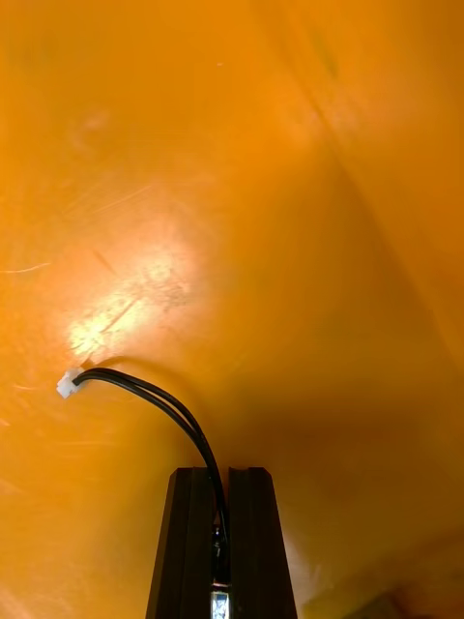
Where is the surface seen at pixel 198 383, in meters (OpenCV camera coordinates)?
(-0.006, 0.022, 0.102)

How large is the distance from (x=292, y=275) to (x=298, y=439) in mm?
44

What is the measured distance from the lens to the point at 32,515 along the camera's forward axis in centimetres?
11.2

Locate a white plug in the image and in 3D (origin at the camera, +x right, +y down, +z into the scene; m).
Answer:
[68, 385], at (-0.043, 0.024, 0.105)

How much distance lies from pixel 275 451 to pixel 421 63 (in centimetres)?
10.3

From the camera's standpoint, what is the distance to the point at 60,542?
113mm

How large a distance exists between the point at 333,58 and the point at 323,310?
0.197ft

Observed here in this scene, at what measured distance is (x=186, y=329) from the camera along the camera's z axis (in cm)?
10.0

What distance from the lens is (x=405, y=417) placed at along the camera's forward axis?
0.099 metres

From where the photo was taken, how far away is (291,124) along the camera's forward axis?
0.298 feet

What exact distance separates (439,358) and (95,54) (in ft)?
0.376

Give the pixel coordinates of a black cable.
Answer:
[155, 394]

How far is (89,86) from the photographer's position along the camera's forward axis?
0.093 metres

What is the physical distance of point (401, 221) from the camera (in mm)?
92

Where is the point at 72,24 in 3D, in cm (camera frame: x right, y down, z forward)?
(-3.7, -6.7, 9.2)

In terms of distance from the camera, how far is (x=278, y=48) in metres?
0.089
